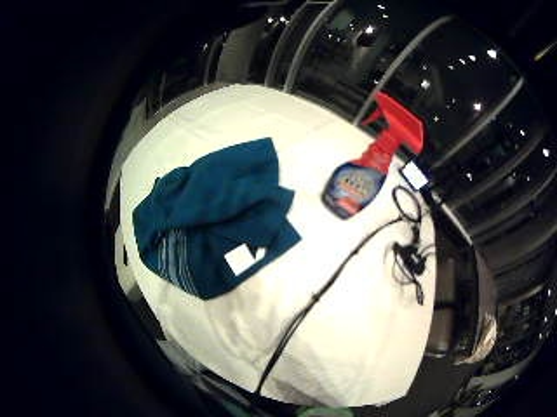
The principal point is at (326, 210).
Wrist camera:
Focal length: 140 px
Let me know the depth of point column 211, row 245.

18.8cm

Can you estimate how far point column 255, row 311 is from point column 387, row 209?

40.8cm

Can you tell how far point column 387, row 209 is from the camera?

39.8cm

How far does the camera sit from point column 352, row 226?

32.4cm

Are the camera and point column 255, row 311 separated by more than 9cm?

Yes

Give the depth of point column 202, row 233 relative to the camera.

18.6cm

